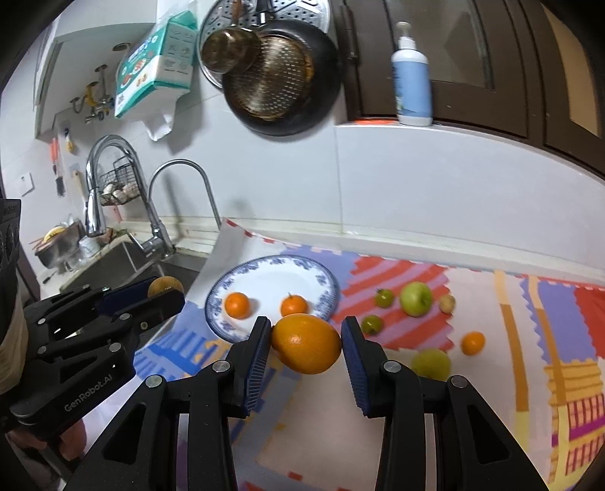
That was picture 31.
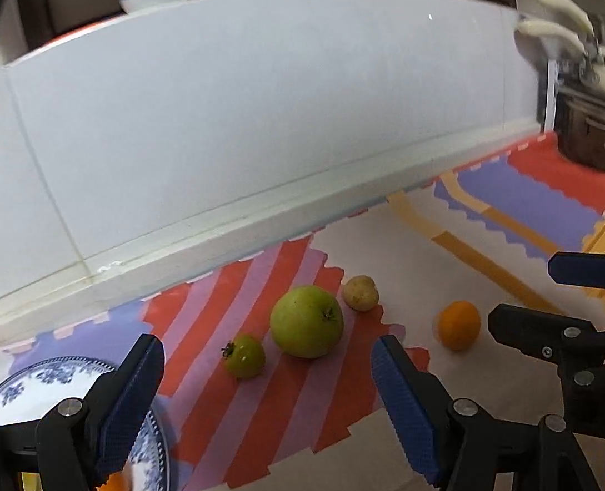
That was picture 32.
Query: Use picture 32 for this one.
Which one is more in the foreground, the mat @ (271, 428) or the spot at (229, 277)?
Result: The mat @ (271, 428).
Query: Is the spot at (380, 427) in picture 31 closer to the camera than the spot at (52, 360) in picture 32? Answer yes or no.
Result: Yes.
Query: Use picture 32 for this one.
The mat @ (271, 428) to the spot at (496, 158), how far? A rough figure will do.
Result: 46 centimeters.
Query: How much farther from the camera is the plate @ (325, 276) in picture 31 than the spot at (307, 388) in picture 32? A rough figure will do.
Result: 18 centimeters.
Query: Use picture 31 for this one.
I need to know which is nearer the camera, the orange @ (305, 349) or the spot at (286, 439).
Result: The orange @ (305, 349).
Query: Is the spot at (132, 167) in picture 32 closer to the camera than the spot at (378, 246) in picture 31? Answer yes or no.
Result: Yes.
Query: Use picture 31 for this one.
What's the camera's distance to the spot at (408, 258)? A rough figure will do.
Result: 40 centimeters.
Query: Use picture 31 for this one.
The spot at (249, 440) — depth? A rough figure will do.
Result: 19 centimeters.
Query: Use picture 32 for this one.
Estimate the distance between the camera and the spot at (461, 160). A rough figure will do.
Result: 41 centimeters.
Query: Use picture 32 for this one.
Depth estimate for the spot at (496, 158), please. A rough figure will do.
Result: 43 centimeters.
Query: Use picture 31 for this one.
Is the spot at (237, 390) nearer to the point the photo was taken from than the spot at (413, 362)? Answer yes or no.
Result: Yes.
